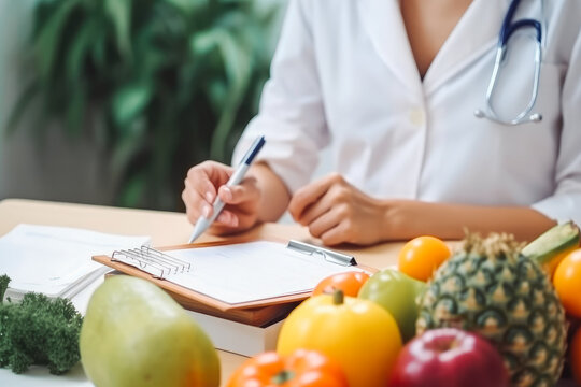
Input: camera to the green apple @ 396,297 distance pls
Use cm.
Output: About 102.8 cm.
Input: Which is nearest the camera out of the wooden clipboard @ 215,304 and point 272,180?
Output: The wooden clipboard @ 215,304.
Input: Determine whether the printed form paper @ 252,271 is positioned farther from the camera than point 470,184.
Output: No.
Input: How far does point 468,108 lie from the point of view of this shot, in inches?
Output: About 67.8 in.
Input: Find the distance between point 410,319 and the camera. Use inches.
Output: About 40.3 in.
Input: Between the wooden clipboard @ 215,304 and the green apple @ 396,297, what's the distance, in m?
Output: About 0.191 m.
